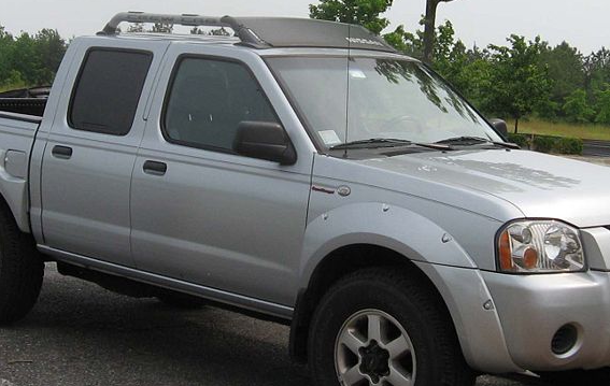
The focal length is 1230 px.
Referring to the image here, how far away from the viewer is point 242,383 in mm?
7065

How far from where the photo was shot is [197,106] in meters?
6.89

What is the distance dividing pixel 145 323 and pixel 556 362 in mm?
3872

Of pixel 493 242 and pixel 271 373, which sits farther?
pixel 271 373

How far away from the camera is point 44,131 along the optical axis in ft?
25.0

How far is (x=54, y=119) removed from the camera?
762 centimetres

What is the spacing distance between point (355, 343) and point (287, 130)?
3.93 feet

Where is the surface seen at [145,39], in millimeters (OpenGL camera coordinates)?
(-957, 924, -7430)

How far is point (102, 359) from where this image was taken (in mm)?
7471

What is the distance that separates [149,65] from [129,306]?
2.49 metres

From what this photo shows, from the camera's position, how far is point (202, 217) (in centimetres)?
659

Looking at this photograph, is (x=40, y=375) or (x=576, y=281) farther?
(x=40, y=375)

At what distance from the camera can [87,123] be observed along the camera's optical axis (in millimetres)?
7433

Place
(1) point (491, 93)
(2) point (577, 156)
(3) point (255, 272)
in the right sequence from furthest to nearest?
1. (1) point (491, 93)
2. (2) point (577, 156)
3. (3) point (255, 272)

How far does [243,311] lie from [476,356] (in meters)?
1.62

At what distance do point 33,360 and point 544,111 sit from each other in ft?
212

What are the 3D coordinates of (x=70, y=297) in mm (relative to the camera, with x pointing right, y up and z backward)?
(-1779, -791, -9343)

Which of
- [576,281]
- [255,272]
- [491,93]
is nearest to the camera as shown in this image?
[576,281]

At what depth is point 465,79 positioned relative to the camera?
5320 centimetres

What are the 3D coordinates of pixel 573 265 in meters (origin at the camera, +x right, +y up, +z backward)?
(1.18, -0.32, -5.41)

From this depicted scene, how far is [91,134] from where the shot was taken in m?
7.34

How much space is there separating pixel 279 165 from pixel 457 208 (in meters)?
1.13

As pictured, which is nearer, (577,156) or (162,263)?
(162,263)
